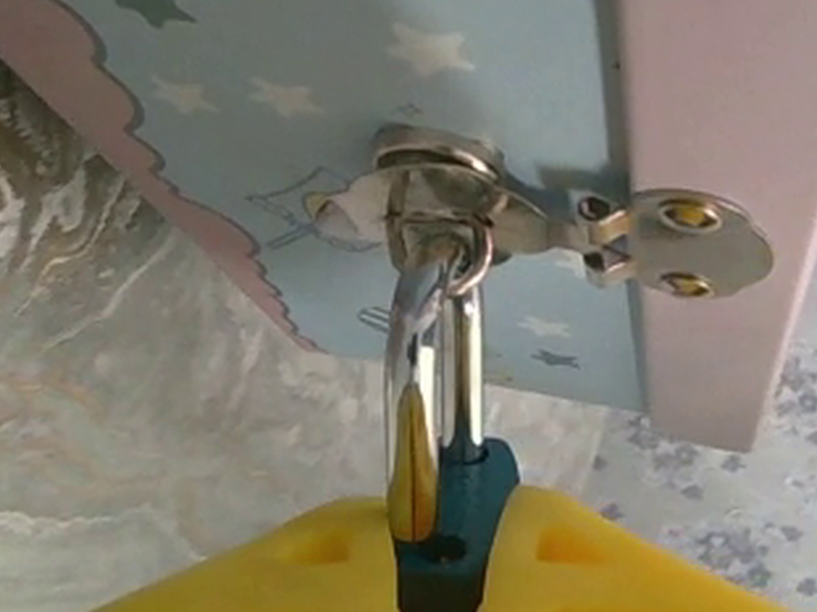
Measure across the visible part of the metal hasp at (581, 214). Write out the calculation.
Actual size ≈ 3.0 cm
Edge pixels: (387, 196), (761, 232)
Size in pixels = √((761 - 387)² + (232 - 196)²) = 376 px
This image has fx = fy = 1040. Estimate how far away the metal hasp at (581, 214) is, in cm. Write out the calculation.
Distance = focal length · actual size / size in pixels = 1040 · 3.0 / 376 = 8.3 cm
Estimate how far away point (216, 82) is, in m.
0.085
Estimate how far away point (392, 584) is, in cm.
7.3
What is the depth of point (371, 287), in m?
0.123
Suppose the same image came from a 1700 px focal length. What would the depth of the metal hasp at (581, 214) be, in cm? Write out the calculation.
Distance = focal length · actual size / size in pixels = 1700 · 3.0 / 376 = 13.6 cm
